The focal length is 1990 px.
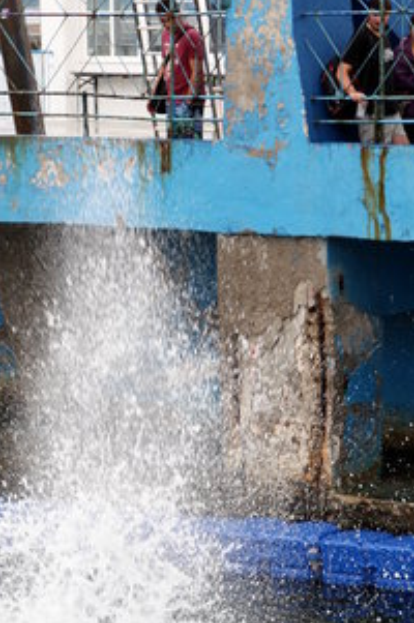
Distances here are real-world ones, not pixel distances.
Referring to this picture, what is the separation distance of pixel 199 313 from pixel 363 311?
1.87m

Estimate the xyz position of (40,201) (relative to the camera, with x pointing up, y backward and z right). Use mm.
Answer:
(730, -13368, -1110)

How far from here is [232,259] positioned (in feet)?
41.8

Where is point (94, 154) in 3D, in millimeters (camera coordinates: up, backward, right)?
(1026, -13103, -736)

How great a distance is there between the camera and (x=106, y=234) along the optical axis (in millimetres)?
13967

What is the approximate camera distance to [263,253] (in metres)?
12.6

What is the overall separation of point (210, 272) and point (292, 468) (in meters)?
2.04

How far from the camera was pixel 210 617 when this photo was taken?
461 inches

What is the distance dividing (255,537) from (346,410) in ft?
3.35

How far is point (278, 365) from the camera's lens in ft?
41.5

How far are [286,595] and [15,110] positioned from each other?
4429mm

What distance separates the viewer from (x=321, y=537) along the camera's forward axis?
40.3 feet

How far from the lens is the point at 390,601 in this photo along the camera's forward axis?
1189cm

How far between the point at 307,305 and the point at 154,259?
1.85 meters

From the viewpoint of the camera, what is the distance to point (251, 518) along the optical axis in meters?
12.7

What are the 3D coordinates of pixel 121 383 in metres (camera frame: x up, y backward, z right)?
(-0.52, -14.36, -0.62)

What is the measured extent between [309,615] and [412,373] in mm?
2804

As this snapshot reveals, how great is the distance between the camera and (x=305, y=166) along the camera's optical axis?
12.4 meters
